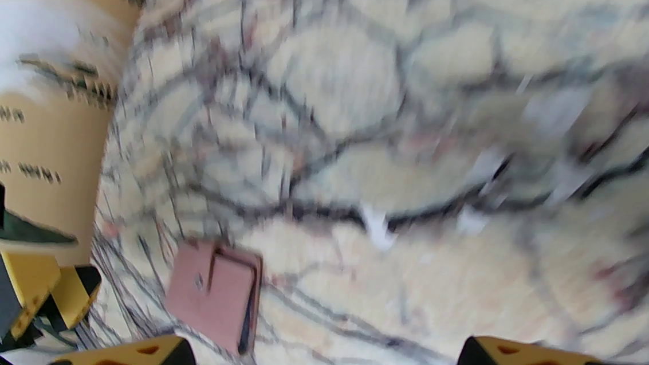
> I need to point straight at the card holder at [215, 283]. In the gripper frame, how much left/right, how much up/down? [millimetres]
The in-plane displacement from the gripper axis to the card holder at [215, 283] amounts to 92 mm to the left and 136 mm down.
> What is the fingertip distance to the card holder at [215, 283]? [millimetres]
Measured from the fingertips, the card holder at [215, 283] is 212 mm away.
